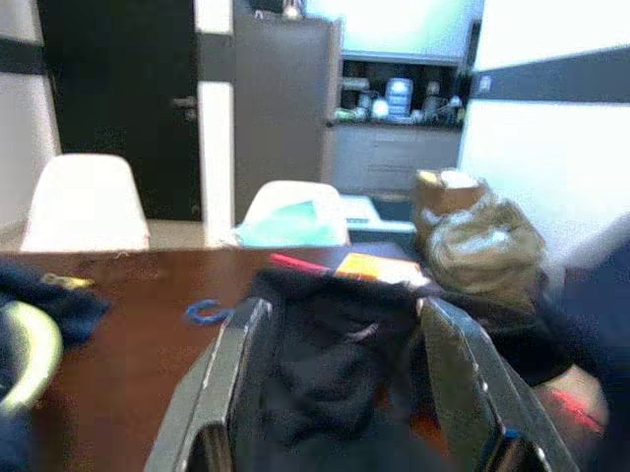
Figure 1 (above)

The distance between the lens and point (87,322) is 18.7 in.
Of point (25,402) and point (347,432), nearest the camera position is point (25,402).
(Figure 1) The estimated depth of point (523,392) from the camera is 2.9 in.
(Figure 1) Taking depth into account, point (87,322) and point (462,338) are 19.7 in apart.
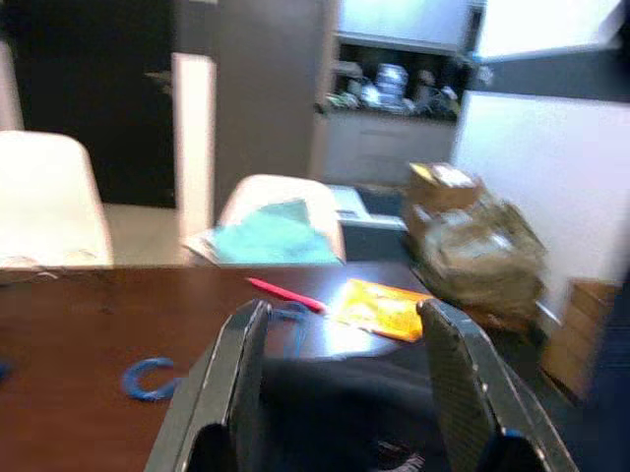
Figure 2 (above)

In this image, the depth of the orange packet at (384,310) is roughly 21.5 in.
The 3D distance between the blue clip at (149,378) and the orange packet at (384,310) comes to 11.9 in.
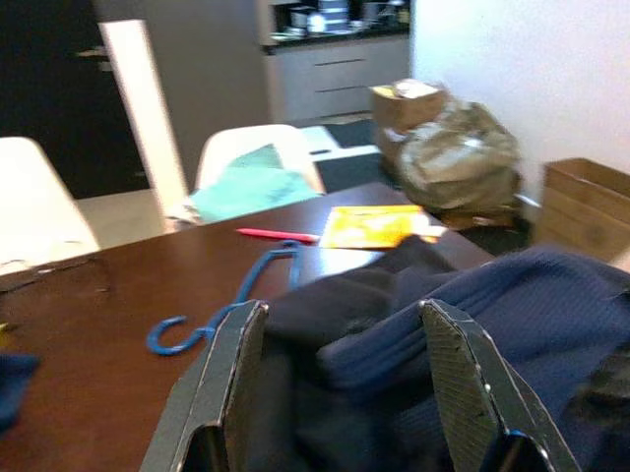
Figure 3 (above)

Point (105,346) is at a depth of 15.7 in.
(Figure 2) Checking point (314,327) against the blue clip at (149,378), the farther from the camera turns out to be point (314,327).
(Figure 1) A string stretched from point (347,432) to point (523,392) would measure 10.9 in.
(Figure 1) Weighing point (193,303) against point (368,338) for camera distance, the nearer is point (368,338).
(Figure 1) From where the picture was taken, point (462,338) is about 3.4 in away.
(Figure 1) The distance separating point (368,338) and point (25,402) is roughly 10.4 in.
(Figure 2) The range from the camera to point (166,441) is 2.6 in.
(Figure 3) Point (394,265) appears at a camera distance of 18.1 in.
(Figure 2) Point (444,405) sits 3.7 in from the camera.
